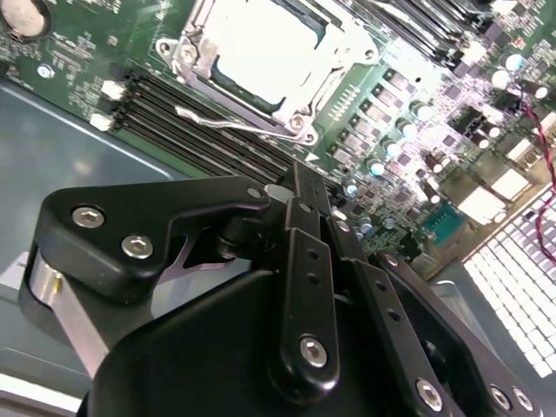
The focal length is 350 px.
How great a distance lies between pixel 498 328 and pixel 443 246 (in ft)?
0.218

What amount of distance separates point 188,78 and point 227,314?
15.5 cm

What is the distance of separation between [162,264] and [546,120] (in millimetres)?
217

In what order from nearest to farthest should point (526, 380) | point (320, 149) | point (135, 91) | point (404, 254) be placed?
1. point (526, 380)
2. point (135, 91)
3. point (320, 149)
4. point (404, 254)

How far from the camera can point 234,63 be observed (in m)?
0.181

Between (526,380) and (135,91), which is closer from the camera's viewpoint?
(526,380)

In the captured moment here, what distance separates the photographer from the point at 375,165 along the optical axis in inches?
8.24

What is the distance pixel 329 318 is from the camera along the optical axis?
7.5 cm

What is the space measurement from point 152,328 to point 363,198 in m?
0.187

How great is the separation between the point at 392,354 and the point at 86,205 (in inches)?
2.94

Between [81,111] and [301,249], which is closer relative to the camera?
[301,249]

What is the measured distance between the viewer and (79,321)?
0.069 metres

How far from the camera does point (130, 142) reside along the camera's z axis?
0.210 m

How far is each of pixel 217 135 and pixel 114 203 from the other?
13.2cm

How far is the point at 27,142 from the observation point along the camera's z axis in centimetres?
20.2

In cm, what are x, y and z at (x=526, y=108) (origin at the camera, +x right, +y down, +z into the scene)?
(13.2, -5.2, 18.0)

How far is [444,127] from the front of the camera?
0.205 meters

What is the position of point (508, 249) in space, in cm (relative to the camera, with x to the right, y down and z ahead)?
(12.8, 2.4, 18.9)

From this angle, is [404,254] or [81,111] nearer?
[81,111]

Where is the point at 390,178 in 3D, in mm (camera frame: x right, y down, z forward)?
(74, -18, 223)

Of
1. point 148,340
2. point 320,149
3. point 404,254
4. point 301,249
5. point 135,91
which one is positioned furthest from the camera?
point 404,254

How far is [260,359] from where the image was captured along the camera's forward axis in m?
0.067

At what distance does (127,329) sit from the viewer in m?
0.069
